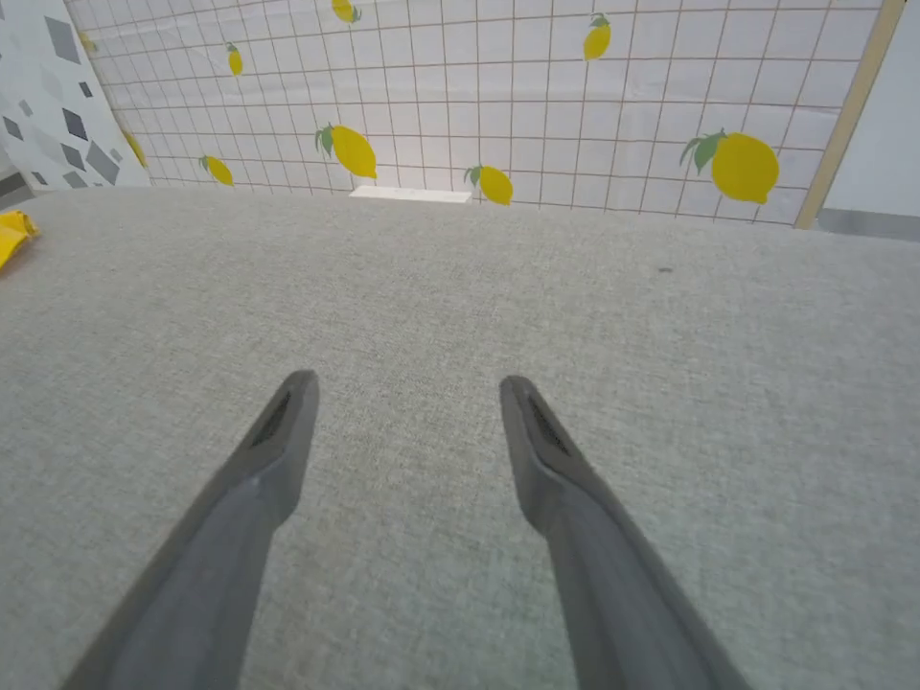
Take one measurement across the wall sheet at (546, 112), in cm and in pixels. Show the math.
Actual size ≈ 126.4 cm
Edge pixels: (113, 112), (840, 112)
Apparent size = 840 − 113 = 727 px
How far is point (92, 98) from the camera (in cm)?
102.4
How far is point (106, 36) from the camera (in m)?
0.91
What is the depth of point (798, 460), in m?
0.12
